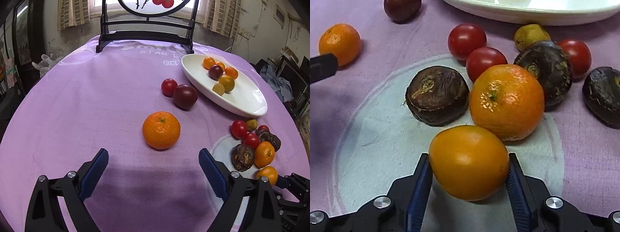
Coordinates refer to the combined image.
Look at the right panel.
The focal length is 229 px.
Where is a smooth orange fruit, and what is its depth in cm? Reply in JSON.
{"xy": [469, 162], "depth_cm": 9.7}
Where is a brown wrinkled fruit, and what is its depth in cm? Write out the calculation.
Pixel: (437, 95)
Opposite edges: (410, 110), (465, 81)
Apparent size = √((465 − 410)² + (110 − 81)²) = 62 px
Physical size ≈ 4.0 cm
Distance = focal length × physical size ÷ apparent size = 229 × 4.0 ÷ 62 = 14.8 cm
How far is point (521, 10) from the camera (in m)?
0.16
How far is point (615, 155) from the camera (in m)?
0.12
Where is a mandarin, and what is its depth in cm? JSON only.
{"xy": [507, 102], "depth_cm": 11.5}
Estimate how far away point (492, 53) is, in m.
0.15
